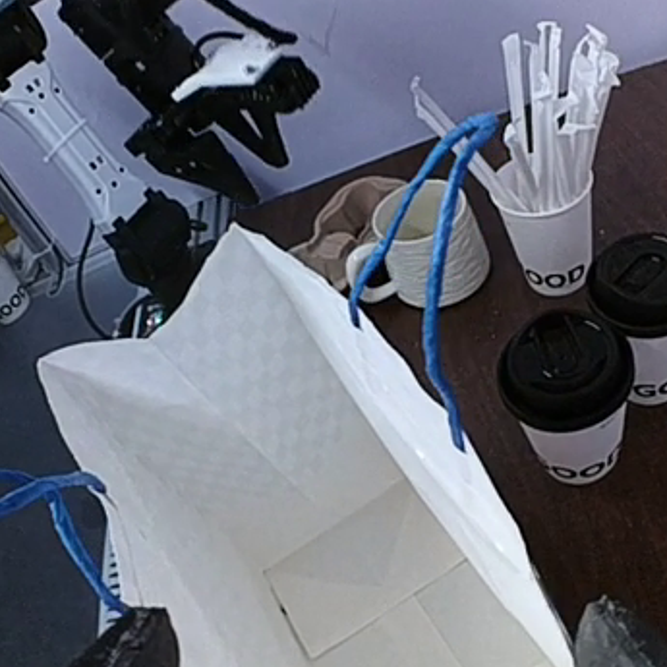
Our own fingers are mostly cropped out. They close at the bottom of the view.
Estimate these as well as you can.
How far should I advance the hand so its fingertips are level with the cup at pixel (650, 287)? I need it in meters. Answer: 0.309 meters
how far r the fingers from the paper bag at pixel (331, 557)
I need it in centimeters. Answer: 41.6 centimeters
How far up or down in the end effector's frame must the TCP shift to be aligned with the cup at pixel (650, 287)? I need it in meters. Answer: down 0.068 meters
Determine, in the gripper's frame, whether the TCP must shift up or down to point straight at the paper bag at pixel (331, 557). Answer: down
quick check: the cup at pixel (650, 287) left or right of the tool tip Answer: right
